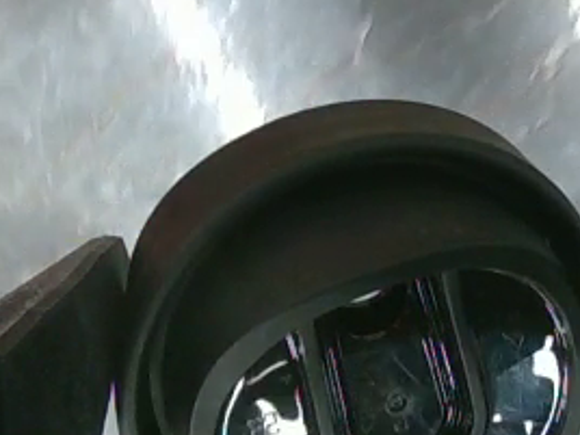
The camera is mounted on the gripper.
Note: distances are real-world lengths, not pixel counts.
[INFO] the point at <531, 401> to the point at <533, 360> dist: 0.3 in
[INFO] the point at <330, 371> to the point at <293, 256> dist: 1.0 in
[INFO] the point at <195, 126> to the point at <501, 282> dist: 5.7 in
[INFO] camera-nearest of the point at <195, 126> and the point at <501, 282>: The point at <501, 282>
